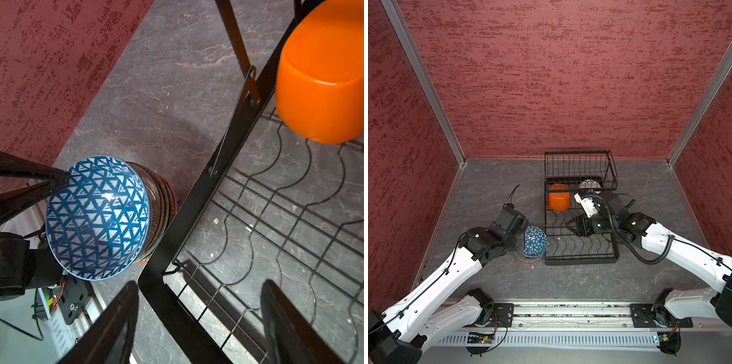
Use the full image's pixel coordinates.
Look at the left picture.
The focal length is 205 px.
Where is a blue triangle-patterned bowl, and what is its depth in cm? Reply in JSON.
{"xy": [97, 217], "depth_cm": 24.7}
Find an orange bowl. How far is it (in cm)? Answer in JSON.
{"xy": [340, 71], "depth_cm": 16.8}
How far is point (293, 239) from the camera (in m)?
0.225
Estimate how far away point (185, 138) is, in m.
0.359
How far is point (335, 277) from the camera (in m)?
0.199
